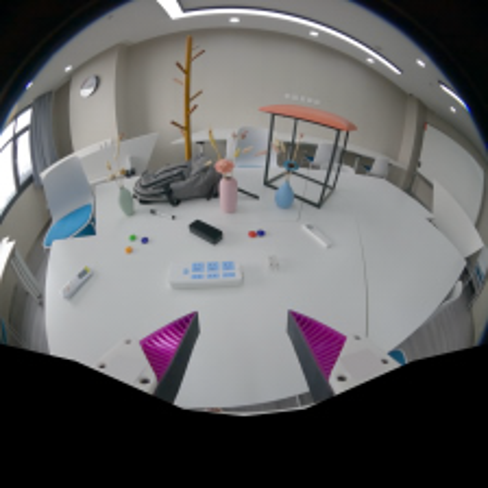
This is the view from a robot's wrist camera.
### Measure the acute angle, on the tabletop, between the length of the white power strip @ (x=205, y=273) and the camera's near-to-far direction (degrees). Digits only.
82

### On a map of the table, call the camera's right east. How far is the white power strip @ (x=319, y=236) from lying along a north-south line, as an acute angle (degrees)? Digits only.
30

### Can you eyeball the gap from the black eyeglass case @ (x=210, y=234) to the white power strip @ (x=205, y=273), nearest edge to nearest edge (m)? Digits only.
0.11

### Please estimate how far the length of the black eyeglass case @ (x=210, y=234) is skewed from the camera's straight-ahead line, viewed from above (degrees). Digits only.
61

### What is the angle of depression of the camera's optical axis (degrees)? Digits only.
43

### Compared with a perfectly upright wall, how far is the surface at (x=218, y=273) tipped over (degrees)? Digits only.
89

